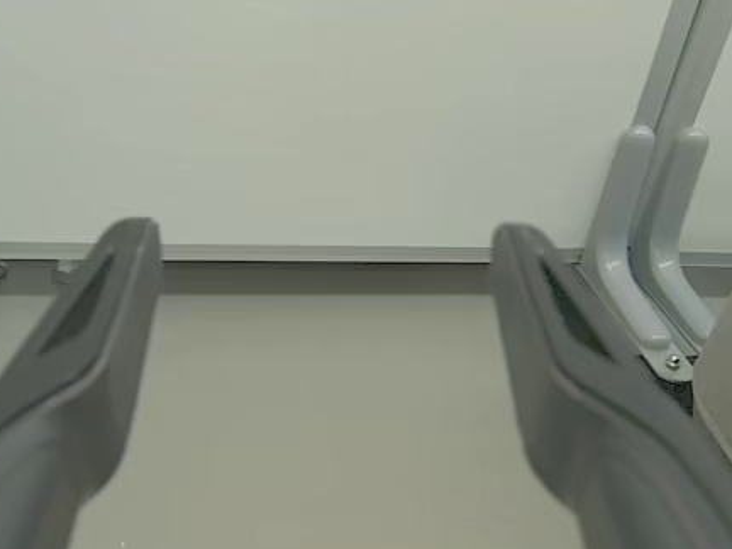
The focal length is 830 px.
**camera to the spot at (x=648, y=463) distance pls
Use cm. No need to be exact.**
I'd say 7 cm.

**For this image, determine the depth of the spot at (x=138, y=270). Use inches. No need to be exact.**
Around 4 in.

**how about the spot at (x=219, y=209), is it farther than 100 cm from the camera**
No

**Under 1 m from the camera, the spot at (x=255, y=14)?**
Yes

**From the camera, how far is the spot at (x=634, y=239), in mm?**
Depth: 971 mm.

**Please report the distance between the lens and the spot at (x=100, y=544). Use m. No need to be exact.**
0.65 m or so.

